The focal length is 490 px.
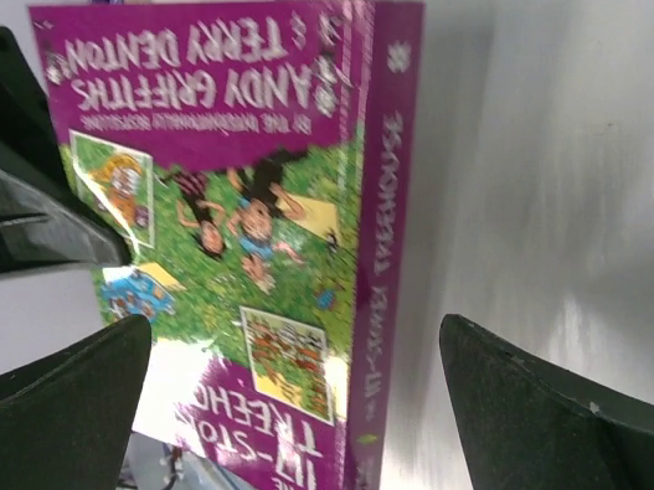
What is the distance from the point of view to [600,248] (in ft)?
0.47

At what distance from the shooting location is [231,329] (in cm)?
18.1

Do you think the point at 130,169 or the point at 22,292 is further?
the point at 22,292

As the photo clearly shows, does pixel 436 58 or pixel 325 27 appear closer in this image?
pixel 325 27

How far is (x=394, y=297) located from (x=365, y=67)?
0.07m

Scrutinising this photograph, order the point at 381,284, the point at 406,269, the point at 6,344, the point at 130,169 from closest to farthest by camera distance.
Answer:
the point at 381,284, the point at 130,169, the point at 406,269, the point at 6,344

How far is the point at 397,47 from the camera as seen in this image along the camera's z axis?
126mm

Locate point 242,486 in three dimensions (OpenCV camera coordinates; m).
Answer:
(-0.072, 0.205, 0.402)

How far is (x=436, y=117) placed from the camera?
188 mm

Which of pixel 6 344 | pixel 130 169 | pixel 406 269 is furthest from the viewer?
pixel 6 344

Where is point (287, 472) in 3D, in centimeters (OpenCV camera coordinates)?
(-1.6, 9.1, 19.0)

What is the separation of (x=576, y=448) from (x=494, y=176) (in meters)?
0.11

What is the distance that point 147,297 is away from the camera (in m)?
0.20

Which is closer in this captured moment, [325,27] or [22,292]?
[325,27]

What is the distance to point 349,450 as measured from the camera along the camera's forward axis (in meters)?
0.17

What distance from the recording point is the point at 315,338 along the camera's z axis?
0.525ft

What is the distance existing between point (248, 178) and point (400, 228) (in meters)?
0.05

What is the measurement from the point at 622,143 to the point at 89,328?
33.11 inches

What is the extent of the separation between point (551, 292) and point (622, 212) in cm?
3.3

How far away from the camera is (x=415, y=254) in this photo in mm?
206

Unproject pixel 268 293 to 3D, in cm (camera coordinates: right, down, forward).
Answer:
(-2.0, 1.7, 16.5)

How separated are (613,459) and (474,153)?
0.408ft

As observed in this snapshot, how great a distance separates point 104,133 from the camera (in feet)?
0.56
